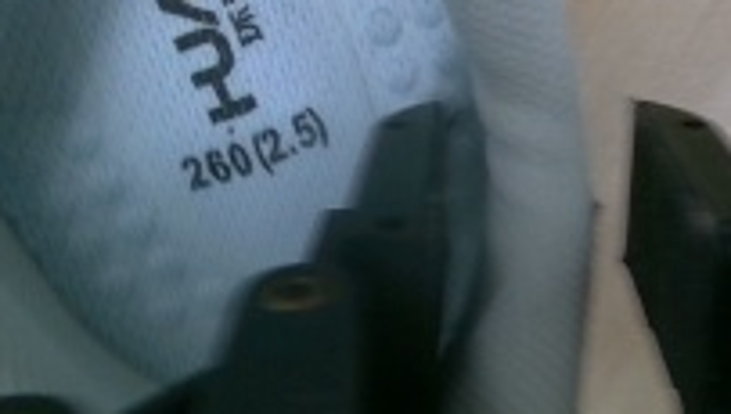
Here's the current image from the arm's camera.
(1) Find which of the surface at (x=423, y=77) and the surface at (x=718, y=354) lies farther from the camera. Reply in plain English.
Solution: Of the surface at (x=423, y=77) and the surface at (x=718, y=354), the camera is farther from the surface at (x=423, y=77).
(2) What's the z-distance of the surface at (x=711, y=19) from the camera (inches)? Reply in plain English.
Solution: Judging by eye, the surface at (x=711, y=19) is 5.6 in from the camera.
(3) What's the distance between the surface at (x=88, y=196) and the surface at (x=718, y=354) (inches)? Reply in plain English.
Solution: The straight-line distance between the surface at (x=88, y=196) and the surface at (x=718, y=354) is 4.2 in.
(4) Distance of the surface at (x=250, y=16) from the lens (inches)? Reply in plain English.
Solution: The range from the camera to the surface at (x=250, y=16) is 5.0 in.
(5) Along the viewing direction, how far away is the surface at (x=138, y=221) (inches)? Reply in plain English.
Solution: The surface at (x=138, y=221) sits 5.7 in from the camera.
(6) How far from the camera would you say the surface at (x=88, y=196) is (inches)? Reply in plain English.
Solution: The surface at (x=88, y=196) sits 5.6 in from the camera.
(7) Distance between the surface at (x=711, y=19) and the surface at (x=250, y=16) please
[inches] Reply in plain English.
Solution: From the surface at (x=711, y=19) to the surface at (x=250, y=16) it is 3.4 in.
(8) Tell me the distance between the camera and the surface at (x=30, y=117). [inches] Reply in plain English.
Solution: The surface at (x=30, y=117) sits 5.4 in from the camera.
